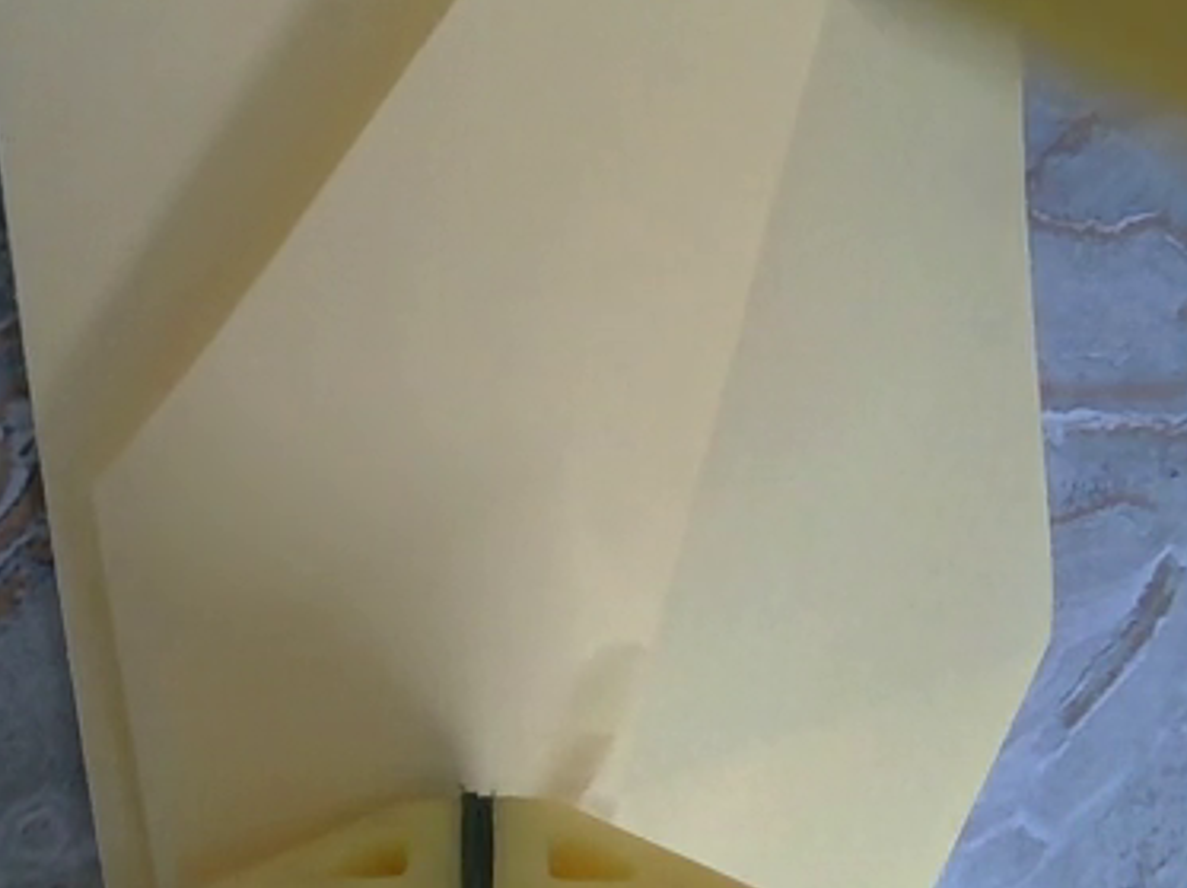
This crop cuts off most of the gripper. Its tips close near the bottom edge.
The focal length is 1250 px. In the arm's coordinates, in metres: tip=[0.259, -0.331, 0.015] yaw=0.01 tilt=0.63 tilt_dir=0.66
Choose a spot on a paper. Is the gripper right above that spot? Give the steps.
Paper: pixel (504, 373)
Going straight down, the gripper lands at: (453, 861)
Offset right in the image ≈ 0.003 m
Offset up in the image ≈ 0.037 m
Image right, in the arm's axes = (cos(yaw), sin(yaw)) = (cos(0.01), sin(0.01)) = (1.000, 0.010)
Image up, in the arm's axes = (-sin(yaw), cos(yaw)) = (-0.010, 1.000)
Move = offset right × image right + offset up × image up = 0.003 × (1.000, 0.010) + 0.037 × (-0.010, 1.000) = (0.003, 0.037) m
Target = tip + move = (0.259, -0.331) + (0.003, 0.037) = (0.262, -0.294) m
Length of the move = √(0.003² + 0.037²) = 0.037 m
Lined up (within 0.02 m)? 0.037 ≥ 0.02, so no
